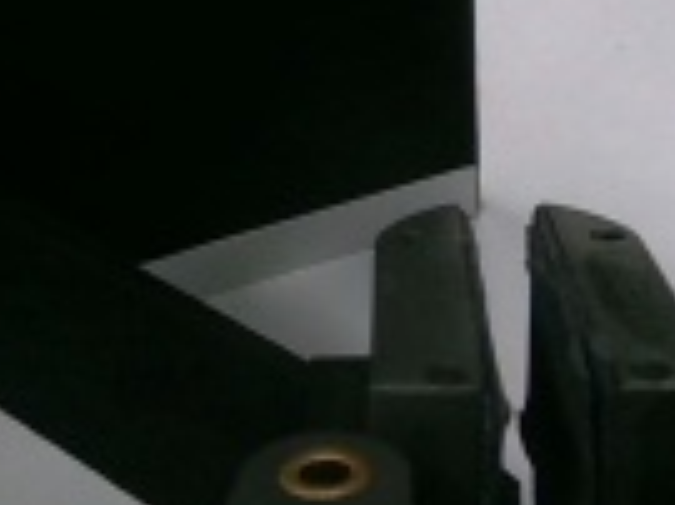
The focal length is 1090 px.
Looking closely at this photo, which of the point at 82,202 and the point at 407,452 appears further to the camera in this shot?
the point at 82,202

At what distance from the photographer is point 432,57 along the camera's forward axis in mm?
168

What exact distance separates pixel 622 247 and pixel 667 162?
0.156m

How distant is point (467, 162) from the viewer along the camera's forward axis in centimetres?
20.6

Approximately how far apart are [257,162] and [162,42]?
4.0cm

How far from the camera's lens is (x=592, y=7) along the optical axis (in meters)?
0.271

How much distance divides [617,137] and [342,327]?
78mm

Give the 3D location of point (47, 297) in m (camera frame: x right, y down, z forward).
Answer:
(-0.036, 0.005, 0.138)

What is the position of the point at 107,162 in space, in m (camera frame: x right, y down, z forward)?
(-0.036, -0.014, 0.174)

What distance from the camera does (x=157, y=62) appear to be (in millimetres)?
153

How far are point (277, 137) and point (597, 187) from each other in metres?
0.094

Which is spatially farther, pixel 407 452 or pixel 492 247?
pixel 492 247

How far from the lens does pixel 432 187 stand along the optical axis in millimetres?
211

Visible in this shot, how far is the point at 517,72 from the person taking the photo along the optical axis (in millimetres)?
265

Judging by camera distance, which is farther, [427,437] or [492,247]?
[492,247]

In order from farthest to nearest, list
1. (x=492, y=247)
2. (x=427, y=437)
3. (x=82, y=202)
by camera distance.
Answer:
(x=492, y=247) > (x=82, y=202) > (x=427, y=437)

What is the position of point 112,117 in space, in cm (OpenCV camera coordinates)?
(-3.3, -2.0, 16.3)

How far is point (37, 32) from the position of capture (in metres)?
0.141

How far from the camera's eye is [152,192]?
18.7 centimetres

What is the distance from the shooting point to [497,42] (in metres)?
0.271

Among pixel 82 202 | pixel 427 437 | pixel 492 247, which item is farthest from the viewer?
pixel 492 247

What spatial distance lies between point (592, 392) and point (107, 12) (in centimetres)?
8.9
